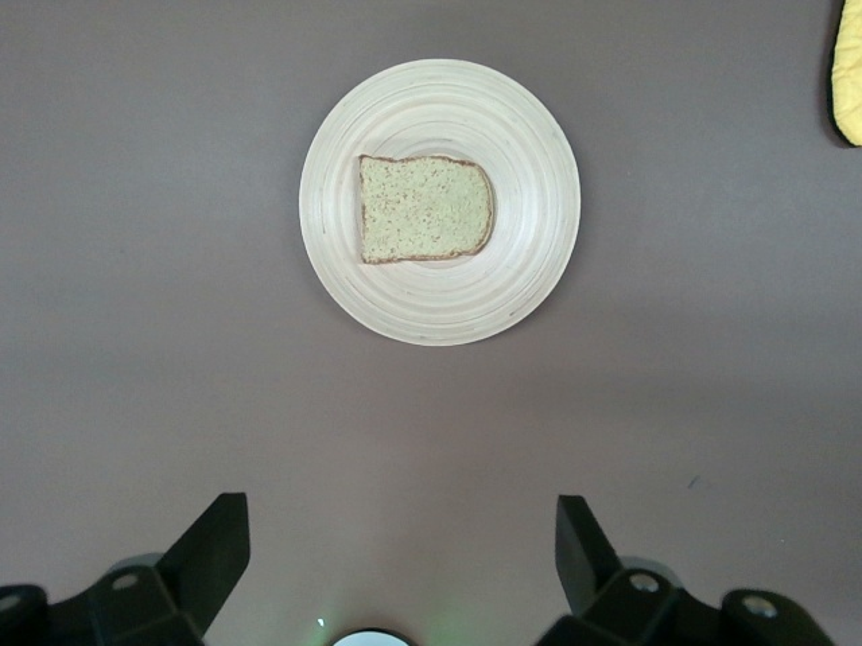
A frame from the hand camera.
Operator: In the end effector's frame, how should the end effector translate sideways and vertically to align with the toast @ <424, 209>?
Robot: left 0.1 in, then up 6.2 in
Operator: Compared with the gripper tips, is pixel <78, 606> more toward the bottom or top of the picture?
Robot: bottom
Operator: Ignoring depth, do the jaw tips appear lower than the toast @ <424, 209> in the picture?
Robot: yes
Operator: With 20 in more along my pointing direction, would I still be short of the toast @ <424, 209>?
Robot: no
